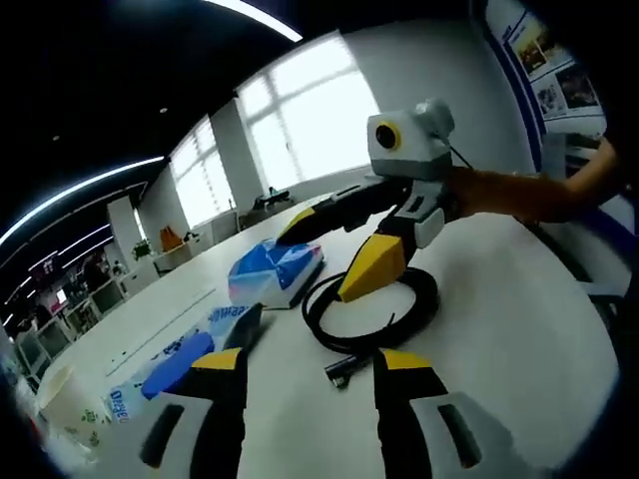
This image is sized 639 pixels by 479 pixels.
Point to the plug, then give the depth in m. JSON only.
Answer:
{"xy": [342, 371], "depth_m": 0.130}

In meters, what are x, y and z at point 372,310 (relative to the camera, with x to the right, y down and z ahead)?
(0.055, 0.055, 0.194)

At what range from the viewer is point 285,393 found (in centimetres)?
13.2

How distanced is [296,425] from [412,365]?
86mm

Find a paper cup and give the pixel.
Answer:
(62,399)

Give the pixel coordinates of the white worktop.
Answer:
(499, 339)

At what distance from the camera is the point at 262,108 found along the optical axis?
227.6cm

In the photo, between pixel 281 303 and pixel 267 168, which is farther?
pixel 267 168

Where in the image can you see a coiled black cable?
(374, 309)

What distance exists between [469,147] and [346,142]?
127.5 cm

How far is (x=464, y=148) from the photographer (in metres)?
1.392

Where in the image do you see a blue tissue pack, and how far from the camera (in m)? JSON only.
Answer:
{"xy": [275, 269], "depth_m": 0.243}

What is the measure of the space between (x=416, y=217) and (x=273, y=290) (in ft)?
0.587

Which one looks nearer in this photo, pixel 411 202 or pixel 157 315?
pixel 411 202

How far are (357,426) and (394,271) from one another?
9.8 cm

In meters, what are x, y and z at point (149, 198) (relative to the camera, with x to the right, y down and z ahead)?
(-4.681, -1.578, 4.483)

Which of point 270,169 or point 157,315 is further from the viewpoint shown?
point 270,169

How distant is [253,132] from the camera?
250.9 cm

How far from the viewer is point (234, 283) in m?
0.272

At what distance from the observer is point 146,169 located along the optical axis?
11.379 feet

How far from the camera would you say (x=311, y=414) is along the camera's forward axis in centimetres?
11.0

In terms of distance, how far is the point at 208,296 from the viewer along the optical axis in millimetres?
370
